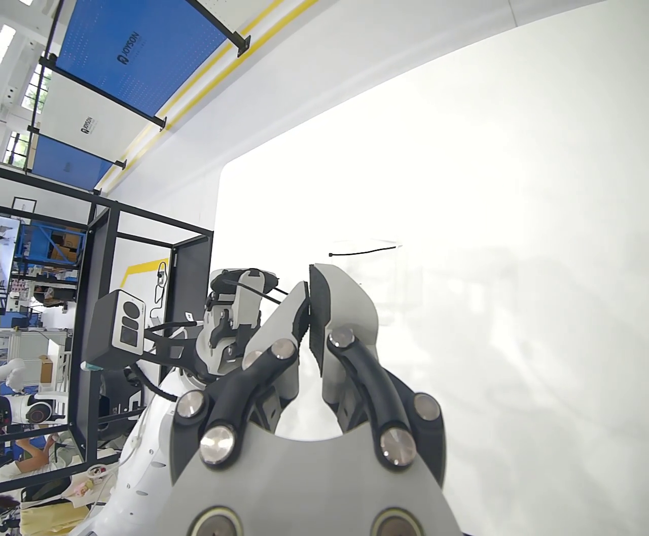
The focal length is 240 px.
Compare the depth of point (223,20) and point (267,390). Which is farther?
point (223,20)

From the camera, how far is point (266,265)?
47.9 cm

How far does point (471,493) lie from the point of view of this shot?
23.6 cm

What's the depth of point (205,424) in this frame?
6.5 cm

